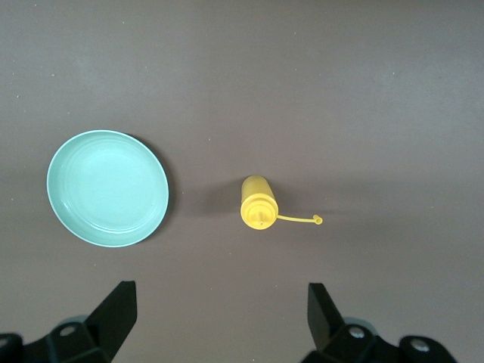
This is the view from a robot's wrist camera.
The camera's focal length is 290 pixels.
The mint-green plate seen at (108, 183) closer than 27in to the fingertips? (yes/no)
Yes.
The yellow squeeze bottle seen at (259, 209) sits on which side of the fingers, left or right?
Right.
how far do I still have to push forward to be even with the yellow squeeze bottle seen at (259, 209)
Roughly 19.2cm.
